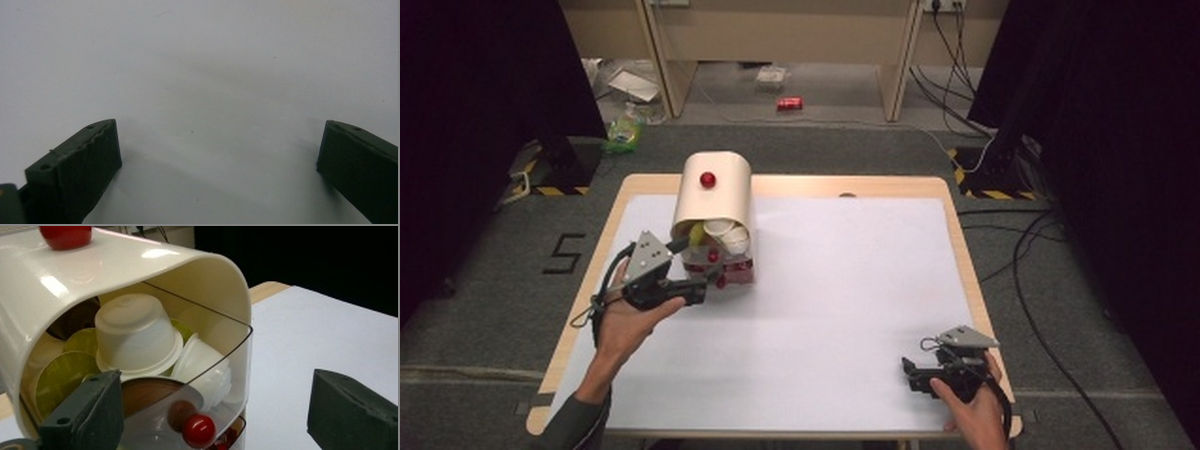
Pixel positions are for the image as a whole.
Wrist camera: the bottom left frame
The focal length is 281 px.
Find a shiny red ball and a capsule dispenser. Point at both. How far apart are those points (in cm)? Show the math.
Shiny red ball: pixel (64, 227), depth: about 13.9 cm
Capsule dispenser: pixel (115, 341), depth: about 14.5 cm
Difference in the image plane: about 6.1 cm
Depth difference = 14.5 - 13.9 = 0.6 cm
Total distance = sqrt(difference in the image plane^2 + depth difference^2) = sqrt(6.1^2 + 0.6^2) = 6.1 cm
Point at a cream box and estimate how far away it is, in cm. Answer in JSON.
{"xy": [83, 283], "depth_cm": 10.9}
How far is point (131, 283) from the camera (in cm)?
10.8
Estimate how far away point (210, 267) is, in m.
0.148
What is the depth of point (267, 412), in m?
0.326
